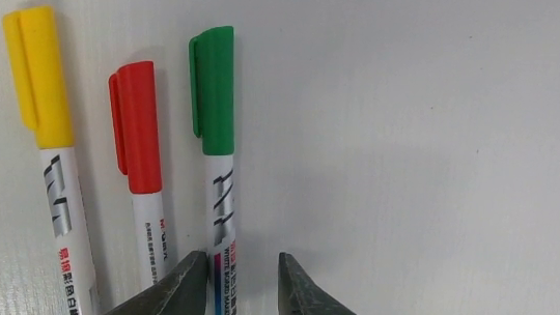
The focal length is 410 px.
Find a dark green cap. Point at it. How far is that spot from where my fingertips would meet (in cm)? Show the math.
Where the fingertips would meet: pixel (262, 263), depth ≈ 14.9 cm
Dark green cap: pixel (211, 49), depth ≈ 13.0 cm
Ahead = object depth − fingertip depth = 13.0 − 14.9 = -1.9 cm
Right of the fingertips ≈ -1.7 cm
Down from the fingertips ≈ -7.1 cm
Straight-line distance = √(ahead² + right² + down²) = √((-1.9)² + (-1.7)² + (-7.1)²) = 7.5 cm
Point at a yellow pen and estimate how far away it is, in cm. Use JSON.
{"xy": [30, 32], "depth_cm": 11.5}
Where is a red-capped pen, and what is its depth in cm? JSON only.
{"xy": [132, 84], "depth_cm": 12.6}
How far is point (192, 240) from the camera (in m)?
0.149
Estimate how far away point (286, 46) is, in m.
0.145
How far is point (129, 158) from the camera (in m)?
0.132
